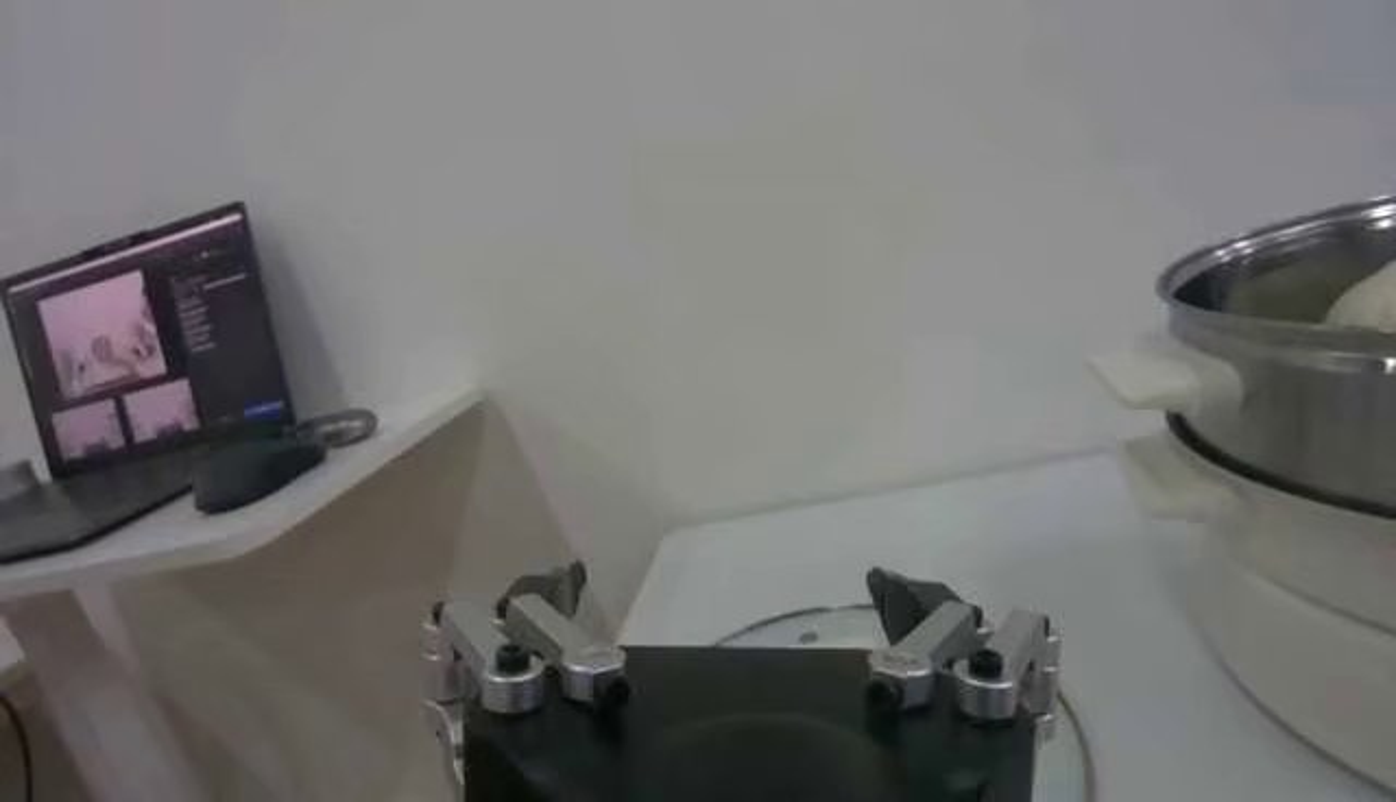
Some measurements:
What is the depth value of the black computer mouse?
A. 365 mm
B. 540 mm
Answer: B
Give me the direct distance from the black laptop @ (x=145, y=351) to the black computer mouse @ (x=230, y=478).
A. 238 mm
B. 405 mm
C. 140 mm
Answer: B
